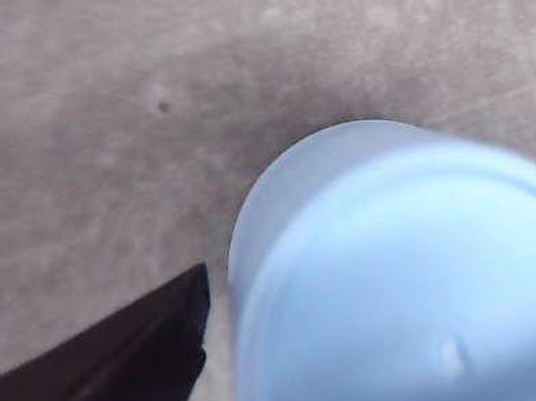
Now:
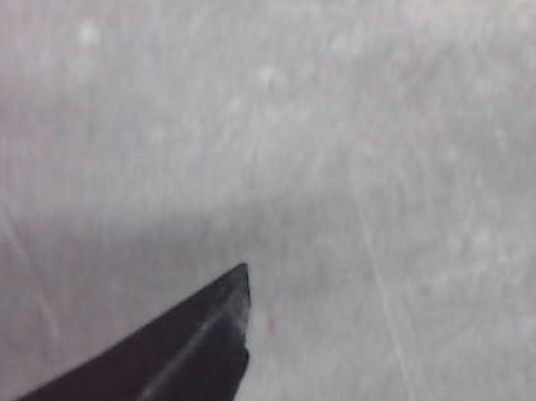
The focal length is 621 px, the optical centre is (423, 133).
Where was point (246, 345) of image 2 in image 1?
on the gripper
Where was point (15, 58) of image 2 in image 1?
out of view
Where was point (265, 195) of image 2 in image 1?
hidden
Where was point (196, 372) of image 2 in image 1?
on the gripper
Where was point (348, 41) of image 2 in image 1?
[288, 8]
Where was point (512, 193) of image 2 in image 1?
out of view
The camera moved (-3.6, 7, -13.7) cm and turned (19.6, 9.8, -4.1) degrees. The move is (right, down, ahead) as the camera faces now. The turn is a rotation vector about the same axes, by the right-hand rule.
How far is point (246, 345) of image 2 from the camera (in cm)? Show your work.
Match in image 1: it moves with the camera, so can't triangulate
Depth: about 11.4 cm
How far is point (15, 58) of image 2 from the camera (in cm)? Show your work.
Match in image 1: out of view, so can't triangulate
Depth: about 26.3 cm
